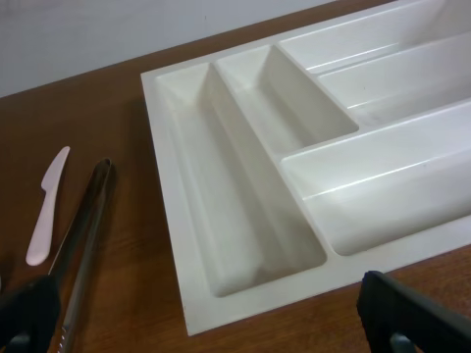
sideways offset the white plastic knife at (x=38, y=249) vs gripper
(in centimetres) left: 15.9
Along the gripper's pointing direction, would the white plastic knife at (x=38, y=249) lie beyond a 23 centimeters advance? no
